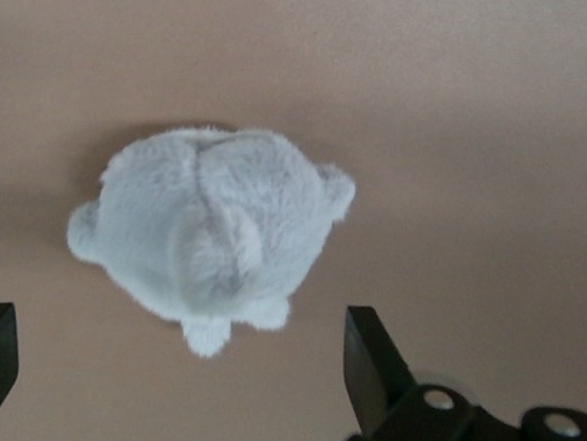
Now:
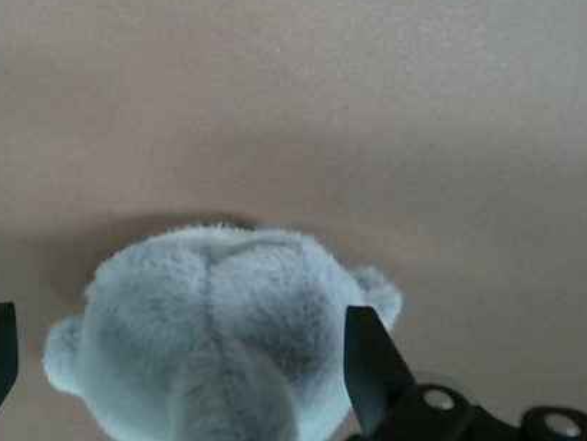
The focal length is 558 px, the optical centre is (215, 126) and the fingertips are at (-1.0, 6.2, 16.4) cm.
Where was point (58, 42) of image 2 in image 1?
out of view
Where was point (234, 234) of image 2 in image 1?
[220, 134]
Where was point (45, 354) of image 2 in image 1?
[68, 231]
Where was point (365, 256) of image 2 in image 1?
[328, 157]
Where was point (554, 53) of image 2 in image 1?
out of view
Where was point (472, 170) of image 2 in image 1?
[421, 90]
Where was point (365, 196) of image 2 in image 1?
[330, 108]
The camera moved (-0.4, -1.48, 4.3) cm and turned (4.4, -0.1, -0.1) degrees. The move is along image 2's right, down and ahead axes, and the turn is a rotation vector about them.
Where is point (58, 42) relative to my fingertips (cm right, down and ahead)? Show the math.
In image 1: out of view, so can't triangulate
Estimated depth ≈ 19.3 cm
Right of the camera = (x - centre x) * depth / focal length = (58 - 215) * 19.3 / 558 = -5.4 cm
Down from the camera = (y - centre y) * depth / focal length = (42 - 126) * 19.3 / 558 = -2.9 cm
From the fingertips = (right, down, depth) - fingertips = (-5.4, -2.9, 19.3) - (-1.0, 6.2, 16.4) = (-4.4, -9.1, 2.9) cm
If I closed now, would that point be between the fingertips? no
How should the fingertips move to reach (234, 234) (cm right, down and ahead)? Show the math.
In image 1: (220, 134)
Lens distortion: small
With the camera's turn undone = (220, 134) rotated by (-4.4, 0.1, 0.1) degrees = (221, 177)
Disparity in y = 177 - 234 = -57 px
Pixels from centre = 177 - 126 = 51 px
Depth = (focal length * move down - pixels from centre * move ahead) / disparity = (558 * (-1.48) - 51 * 4.3) / (-57) = (-825.84 - 219.3) / (-57) = -1045.14 / (-57) = 18.3 cm
Right of the camera = (x - centre x) * depth / focal length = (234 - 215) * 18.3 / 558 = 0.6 cm
Down from the camera = (y - centre y) * depth / focal length = (234 - 126) * 18.3 / 558 = 3.5 cm
From the fingertips = (right, down, depth) - fingertips = (0.6, 3.5, 18.3) - (-1.0, 6.2, 16.4) = (1.6, -2.7, 1.9) cm
If I closed now, would that point be between the fingertips? no
